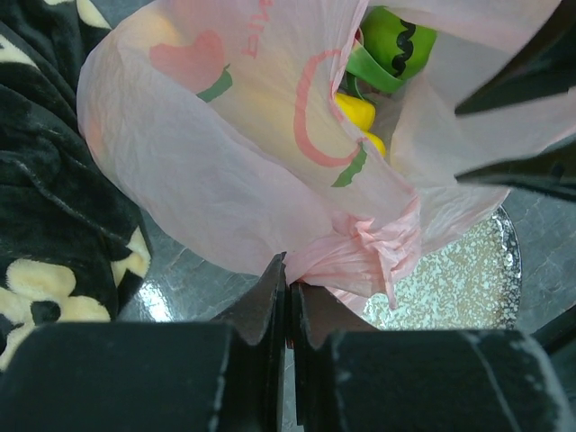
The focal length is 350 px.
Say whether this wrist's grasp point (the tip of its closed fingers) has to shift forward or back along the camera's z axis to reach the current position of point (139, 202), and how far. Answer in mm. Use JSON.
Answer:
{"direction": "forward", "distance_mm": 139}

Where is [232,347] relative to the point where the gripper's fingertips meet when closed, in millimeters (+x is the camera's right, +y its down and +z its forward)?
(-5, -4, -110)

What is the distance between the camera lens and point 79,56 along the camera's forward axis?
12.33 inches

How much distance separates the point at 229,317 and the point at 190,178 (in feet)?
0.630

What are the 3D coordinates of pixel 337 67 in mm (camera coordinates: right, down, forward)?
(26, -88, 208)

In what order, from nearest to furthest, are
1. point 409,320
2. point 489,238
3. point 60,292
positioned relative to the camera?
1. point 60,292
2. point 409,320
3. point 489,238

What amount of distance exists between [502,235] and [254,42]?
0.373 metres

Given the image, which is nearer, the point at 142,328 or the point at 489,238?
the point at 142,328

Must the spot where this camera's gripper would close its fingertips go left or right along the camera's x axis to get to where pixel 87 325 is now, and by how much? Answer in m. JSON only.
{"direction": "left", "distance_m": 0.018}

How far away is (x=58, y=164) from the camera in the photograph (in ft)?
0.894

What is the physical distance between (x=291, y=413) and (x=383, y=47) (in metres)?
0.390

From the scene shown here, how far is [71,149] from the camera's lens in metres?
0.277

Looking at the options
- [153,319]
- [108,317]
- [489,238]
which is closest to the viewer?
[108,317]

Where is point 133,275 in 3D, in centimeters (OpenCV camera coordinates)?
(-14.9, 5.5, 32.8)

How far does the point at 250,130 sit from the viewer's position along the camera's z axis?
25.1 centimetres

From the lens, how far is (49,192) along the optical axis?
0.270 meters

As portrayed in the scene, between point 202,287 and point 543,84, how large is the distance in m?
0.320

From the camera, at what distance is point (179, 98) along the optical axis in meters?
0.256

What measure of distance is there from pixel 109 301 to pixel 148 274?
4.6cm

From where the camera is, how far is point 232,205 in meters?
0.247

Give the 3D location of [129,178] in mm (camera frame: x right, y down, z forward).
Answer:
(-131, -31, 281)

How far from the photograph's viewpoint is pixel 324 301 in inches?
3.76

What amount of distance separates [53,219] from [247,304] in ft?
0.851

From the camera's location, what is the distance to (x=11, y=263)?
266 mm

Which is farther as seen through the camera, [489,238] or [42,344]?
[489,238]

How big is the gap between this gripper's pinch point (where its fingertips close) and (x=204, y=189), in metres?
0.128
